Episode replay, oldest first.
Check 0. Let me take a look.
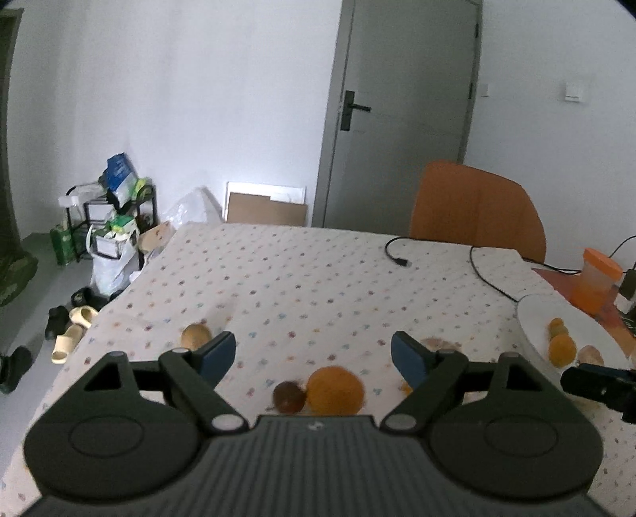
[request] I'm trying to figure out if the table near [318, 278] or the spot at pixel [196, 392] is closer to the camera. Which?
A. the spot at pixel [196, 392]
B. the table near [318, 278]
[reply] A
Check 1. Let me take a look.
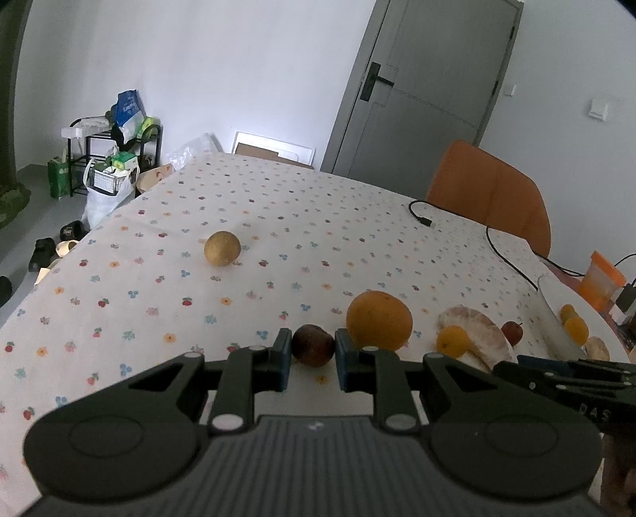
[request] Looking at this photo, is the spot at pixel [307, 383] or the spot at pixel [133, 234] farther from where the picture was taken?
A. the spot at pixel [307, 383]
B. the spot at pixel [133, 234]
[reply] B
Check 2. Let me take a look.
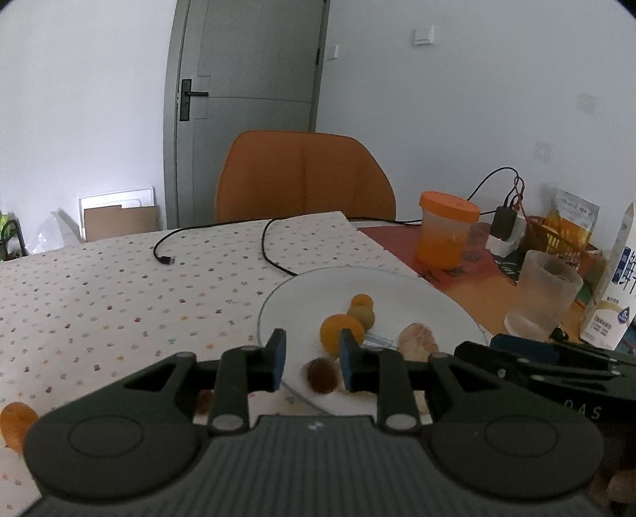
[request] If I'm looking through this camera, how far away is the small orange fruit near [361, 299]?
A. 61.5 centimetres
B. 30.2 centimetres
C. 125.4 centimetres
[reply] B
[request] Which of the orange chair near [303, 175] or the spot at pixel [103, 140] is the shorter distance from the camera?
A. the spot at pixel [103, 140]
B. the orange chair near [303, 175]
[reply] B
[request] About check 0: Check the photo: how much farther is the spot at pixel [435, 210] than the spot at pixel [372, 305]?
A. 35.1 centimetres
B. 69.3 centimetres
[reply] A
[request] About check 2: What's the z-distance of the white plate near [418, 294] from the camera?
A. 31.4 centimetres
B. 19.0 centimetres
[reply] A
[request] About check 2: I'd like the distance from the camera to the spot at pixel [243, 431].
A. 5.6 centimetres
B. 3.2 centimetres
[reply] A
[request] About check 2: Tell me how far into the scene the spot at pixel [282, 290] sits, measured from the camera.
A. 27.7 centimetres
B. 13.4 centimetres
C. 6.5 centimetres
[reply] A
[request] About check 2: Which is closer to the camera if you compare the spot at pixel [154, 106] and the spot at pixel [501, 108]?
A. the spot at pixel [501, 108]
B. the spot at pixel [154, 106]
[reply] A
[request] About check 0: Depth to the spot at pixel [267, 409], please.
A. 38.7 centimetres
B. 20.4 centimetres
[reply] B
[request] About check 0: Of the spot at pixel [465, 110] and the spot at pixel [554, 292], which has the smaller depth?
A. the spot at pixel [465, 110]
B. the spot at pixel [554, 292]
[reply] B
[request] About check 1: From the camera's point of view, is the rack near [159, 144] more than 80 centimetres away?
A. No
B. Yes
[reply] B
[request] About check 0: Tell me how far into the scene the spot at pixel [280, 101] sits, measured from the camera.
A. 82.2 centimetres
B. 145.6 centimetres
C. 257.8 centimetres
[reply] B
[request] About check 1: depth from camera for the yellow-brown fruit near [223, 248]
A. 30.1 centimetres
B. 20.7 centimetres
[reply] B
